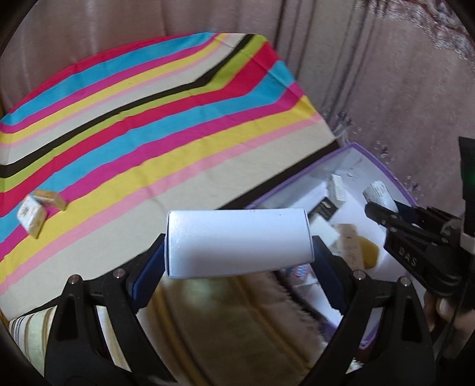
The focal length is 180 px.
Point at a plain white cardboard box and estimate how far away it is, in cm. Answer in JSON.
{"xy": [237, 242], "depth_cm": 9.4}
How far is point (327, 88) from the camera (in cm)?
80.3
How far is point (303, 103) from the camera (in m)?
0.376
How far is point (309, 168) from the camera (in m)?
0.257
